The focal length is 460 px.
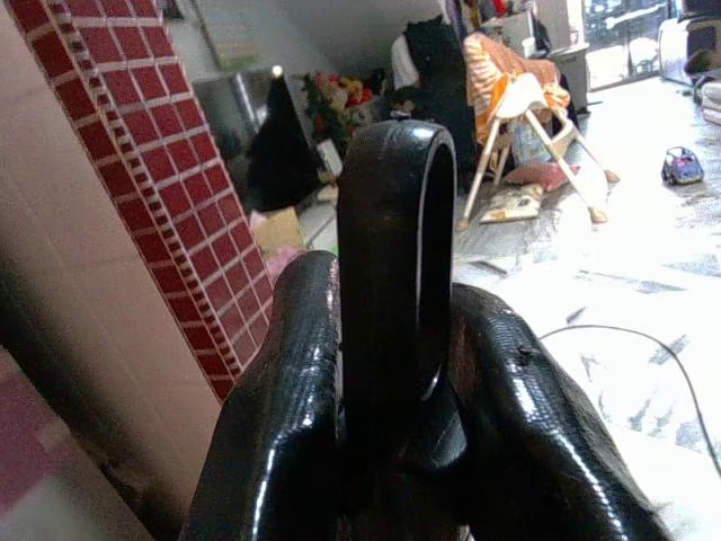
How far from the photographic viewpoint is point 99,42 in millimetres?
558

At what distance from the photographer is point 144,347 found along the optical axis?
759mm

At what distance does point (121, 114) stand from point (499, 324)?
629 mm

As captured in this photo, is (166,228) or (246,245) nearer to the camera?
(166,228)

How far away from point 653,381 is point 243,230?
38.71 inches

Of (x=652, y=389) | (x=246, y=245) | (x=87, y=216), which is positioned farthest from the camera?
(x=652, y=389)

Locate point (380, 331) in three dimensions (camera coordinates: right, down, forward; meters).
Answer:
(0.003, 0.009, 0.068)

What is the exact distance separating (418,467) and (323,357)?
2.1cm

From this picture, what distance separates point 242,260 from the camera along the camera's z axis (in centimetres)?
75.6

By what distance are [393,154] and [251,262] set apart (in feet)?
2.411

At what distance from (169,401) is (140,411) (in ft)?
0.352

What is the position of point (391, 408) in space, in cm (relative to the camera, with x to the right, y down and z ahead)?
(0.5, 2.1, 6.9)

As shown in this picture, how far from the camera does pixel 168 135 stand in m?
0.640

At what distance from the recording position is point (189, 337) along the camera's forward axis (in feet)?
2.281

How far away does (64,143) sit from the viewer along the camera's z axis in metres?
0.597

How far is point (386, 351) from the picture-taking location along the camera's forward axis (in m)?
0.068

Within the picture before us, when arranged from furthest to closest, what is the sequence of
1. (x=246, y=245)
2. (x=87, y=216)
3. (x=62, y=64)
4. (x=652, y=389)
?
(x=652, y=389) → (x=246, y=245) → (x=87, y=216) → (x=62, y=64)

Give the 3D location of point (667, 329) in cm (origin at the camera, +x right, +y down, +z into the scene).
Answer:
(80.1, 15.8, 118.7)

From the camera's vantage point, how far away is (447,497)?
6.7cm

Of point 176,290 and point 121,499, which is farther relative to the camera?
point 121,499

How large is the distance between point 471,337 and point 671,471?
1.064m

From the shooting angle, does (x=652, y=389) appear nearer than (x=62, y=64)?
No

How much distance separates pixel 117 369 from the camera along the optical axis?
0.829 metres
